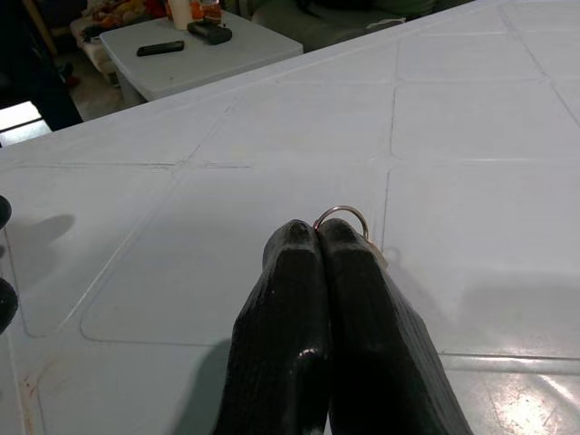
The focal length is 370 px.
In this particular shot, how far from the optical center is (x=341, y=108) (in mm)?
253

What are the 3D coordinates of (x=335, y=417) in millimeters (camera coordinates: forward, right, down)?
(65, 8, 35)

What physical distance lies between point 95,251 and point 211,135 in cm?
10.4

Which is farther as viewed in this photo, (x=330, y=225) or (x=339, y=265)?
(x=330, y=225)

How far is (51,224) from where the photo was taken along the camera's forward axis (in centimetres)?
18.4

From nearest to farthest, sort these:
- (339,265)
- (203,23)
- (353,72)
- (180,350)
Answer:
(339,265) < (180,350) < (353,72) < (203,23)

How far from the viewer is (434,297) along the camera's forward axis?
0.136 m

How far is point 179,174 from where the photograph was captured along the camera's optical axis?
0.682 feet

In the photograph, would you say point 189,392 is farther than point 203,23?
No

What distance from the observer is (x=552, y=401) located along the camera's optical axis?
0.107 meters

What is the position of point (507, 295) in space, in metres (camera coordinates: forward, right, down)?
(0.134, 0.081, 0.029)

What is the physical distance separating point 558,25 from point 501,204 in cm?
29.2

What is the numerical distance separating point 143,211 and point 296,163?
8.5 cm

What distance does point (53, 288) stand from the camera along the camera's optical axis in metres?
0.154

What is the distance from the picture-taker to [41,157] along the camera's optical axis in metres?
0.231

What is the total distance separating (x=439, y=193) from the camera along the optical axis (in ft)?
0.590

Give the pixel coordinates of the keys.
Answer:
[343, 217]

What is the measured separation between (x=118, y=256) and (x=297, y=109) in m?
0.155
